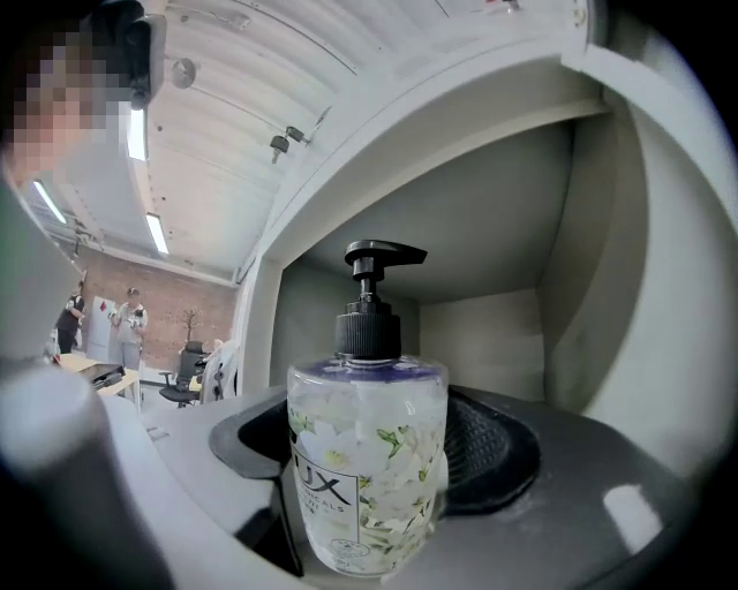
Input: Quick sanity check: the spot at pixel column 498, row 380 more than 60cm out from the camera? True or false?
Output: False
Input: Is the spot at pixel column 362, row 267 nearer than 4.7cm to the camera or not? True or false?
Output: False
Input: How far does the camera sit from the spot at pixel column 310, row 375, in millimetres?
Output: ~73mm
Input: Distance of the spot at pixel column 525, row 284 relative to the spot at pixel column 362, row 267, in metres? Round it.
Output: ~0.35m
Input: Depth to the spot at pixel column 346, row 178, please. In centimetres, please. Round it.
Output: ~8cm
